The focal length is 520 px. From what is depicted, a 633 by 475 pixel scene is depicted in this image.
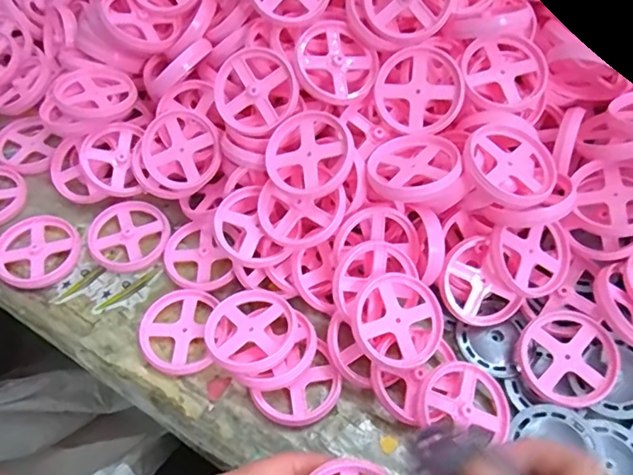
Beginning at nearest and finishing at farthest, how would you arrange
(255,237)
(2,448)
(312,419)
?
(312,419) < (255,237) < (2,448)

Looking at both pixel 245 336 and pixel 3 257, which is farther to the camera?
pixel 3 257

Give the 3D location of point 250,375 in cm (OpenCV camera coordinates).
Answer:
(-4.5, 9.5, 35.6)

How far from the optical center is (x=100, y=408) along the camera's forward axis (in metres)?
0.597

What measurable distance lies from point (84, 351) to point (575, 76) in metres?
0.437

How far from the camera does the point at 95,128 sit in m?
0.442

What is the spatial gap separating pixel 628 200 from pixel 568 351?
0.381 ft

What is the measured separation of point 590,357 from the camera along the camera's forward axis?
0.370m

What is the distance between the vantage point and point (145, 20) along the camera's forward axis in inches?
17.76

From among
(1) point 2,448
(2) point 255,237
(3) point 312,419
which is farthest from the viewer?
(1) point 2,448

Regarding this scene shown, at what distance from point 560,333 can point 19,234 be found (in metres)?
0.435

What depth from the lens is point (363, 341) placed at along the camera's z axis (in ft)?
1.137

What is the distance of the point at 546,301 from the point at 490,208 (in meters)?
0.086

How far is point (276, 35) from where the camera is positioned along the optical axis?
41.1cm

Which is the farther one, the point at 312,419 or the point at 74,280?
the point at 74,280

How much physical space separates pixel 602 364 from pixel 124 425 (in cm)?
55.8

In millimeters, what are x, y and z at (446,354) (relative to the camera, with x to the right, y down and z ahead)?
(92, 83, 367)

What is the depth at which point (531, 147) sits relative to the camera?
37.1cm

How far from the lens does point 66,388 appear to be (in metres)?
0.602

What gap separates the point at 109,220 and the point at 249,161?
14.0 cm

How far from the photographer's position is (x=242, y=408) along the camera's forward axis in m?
0.361

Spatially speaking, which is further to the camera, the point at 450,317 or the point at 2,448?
the point at 2,448

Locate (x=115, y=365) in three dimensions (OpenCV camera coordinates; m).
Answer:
(-0.145, 0.093, 0.375)
